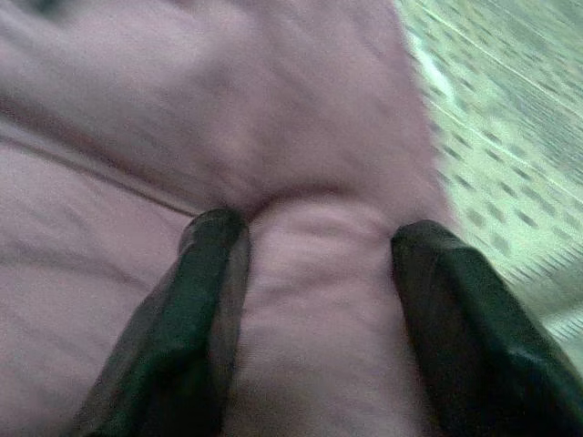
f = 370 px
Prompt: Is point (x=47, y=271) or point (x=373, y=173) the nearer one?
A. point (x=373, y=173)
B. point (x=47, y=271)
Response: B

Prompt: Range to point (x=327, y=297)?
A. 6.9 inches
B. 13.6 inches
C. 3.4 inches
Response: C

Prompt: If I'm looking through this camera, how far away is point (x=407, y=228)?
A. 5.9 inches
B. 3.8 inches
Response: B

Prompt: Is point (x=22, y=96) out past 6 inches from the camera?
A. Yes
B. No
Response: B

